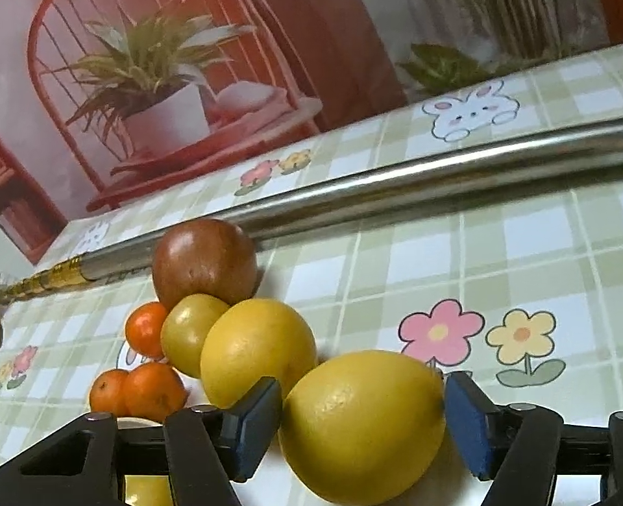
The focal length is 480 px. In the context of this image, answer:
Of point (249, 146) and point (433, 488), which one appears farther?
point (249, 146)

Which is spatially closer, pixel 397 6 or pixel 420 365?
pixel 420 365

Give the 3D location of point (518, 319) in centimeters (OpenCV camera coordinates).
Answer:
(9.0, 2.9, 19.7)

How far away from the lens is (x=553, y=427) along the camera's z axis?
7.8cm

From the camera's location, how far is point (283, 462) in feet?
0.665

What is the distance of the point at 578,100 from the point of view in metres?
0.294

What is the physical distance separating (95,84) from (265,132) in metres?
0.274

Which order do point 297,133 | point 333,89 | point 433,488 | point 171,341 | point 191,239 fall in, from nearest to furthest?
1. point 433,488
2. point 171,341
3. point 191,239
4. point 333,89
5. point 297,133

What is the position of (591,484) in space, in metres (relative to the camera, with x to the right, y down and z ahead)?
(0.084, 0.071, 0.119)

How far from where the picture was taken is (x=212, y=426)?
0.101 m

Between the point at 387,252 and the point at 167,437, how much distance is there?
0.204 m

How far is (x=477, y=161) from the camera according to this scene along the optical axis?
25.3 cm

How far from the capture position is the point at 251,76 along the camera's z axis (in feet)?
2.041

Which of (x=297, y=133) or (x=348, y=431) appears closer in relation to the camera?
(x=348, y=431)

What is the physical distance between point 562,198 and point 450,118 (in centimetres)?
14.8

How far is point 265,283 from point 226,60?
1.362ft

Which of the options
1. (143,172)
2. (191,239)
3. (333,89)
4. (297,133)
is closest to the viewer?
(191,239)

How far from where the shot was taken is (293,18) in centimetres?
55.9

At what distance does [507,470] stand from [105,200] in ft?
2.773

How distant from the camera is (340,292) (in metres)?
0.269

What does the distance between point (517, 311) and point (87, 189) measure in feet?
2.548

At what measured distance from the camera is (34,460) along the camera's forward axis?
0.067m

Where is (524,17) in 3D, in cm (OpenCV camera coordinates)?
(24.8, -28.8, 49.5)
